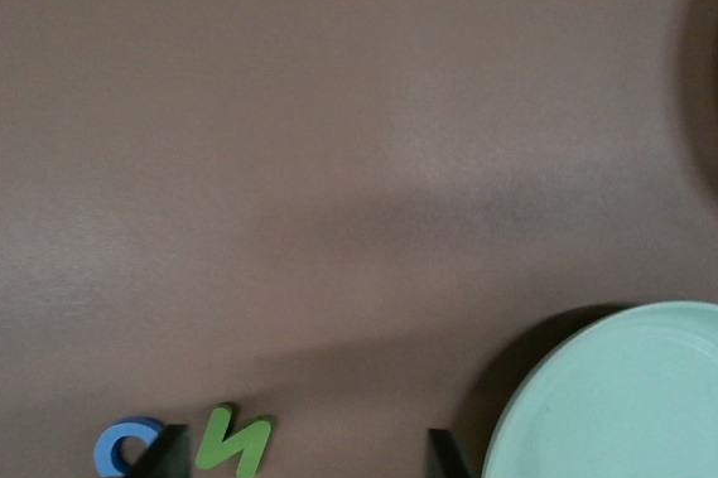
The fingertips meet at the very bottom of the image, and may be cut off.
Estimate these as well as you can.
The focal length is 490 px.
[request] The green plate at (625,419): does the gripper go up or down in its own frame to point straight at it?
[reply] down
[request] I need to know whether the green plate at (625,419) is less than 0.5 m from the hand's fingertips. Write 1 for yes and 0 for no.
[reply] 1
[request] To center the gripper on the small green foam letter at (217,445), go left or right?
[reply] left
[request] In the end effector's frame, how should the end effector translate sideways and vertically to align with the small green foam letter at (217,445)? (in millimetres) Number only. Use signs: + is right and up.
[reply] [-48, -27]
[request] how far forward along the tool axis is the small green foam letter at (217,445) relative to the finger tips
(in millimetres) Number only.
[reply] 69
